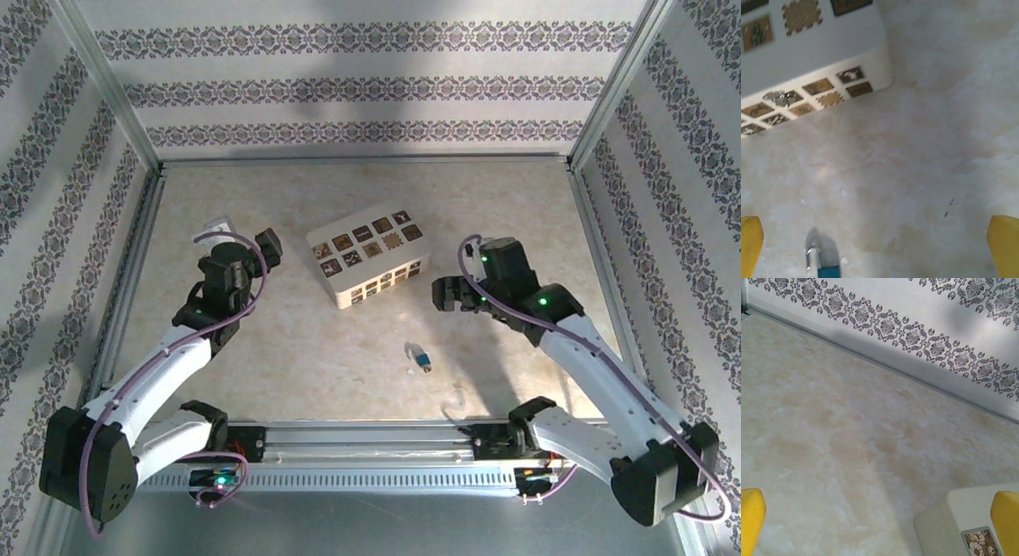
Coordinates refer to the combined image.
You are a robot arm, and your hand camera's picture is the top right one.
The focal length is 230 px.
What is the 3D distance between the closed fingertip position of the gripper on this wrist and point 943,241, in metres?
0.171

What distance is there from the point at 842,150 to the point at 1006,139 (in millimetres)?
183

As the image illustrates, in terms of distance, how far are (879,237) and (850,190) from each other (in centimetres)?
6.0

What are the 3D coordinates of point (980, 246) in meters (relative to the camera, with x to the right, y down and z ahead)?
(0.101, 0.108, 0.227)

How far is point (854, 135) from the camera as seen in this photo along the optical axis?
0.906ft

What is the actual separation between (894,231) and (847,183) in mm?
75

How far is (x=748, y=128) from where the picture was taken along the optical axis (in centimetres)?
28.0

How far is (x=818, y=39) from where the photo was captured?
21.2cm

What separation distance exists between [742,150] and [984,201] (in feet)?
0.992

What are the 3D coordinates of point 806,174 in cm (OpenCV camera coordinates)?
(-9.0, 4.4, 27.5)

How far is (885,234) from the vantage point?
24.5 cm

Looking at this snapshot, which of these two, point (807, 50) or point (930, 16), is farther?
point (930, 16)

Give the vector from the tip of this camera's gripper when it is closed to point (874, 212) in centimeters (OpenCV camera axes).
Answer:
(-0.5, 4.6, 15.9)

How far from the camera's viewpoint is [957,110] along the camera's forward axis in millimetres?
262

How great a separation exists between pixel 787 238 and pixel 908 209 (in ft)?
0.478

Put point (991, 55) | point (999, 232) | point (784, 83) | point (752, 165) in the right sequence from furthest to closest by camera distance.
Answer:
point (752, 165) → point (991, 55) → point (784, 83) → point (999, 232)

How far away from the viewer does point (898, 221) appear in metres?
0.245

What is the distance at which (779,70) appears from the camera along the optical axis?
0.213 m

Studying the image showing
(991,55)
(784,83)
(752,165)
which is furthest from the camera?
(752,165)

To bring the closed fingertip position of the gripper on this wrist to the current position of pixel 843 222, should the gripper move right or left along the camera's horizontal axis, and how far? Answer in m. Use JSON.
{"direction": "left", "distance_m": 0.039}

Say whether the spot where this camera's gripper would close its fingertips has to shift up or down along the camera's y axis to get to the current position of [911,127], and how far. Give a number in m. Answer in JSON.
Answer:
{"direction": "up", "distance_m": 0.049}

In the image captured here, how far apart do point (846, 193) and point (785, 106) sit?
122 millimetres

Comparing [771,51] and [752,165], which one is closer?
[771,51]

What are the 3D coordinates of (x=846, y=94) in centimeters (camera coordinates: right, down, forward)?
(-4.1, -5.3, 27.1)

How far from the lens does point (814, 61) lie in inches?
8.18

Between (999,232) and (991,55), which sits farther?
(991,55)

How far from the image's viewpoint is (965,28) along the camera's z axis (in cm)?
28.3
